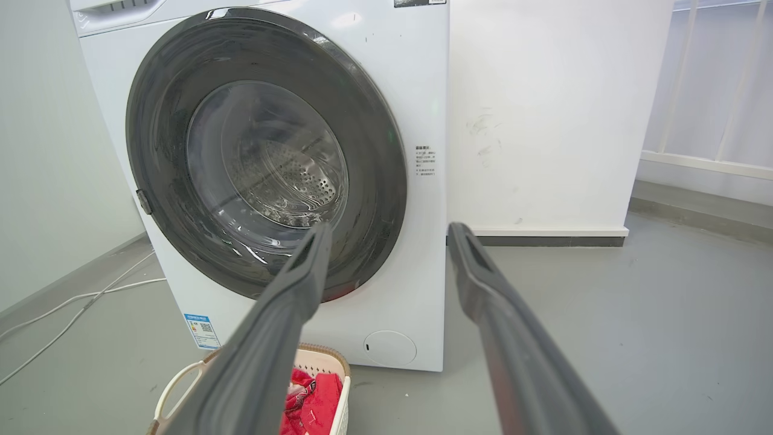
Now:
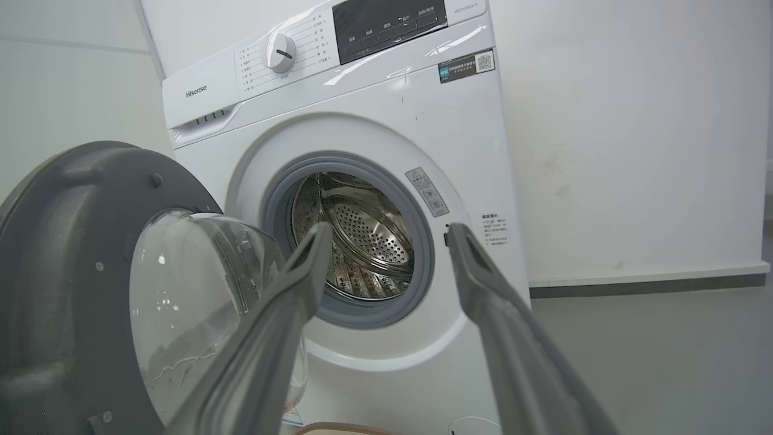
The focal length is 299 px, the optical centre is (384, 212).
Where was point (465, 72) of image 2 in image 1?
[418, 1]
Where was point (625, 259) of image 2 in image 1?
[524, 217]
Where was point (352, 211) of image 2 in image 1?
[285, 148]
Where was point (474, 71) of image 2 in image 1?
[427, 2]
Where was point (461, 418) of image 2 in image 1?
[378, 334]
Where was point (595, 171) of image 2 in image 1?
[512, 137]
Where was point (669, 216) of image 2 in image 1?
[562, 183]
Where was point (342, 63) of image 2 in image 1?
out of view
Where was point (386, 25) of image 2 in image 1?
out of view
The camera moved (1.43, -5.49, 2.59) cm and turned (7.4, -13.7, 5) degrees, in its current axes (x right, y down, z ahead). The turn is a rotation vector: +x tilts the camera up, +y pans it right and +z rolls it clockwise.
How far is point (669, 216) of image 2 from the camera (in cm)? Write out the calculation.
In image 1: (562, 183)
Lens distortion: too large to triangulate
Depth ≈ 82.4 cm
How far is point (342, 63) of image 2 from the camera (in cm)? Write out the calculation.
In image 1: out of view, so can't triangulate
Depth ≈ 41.7 cm
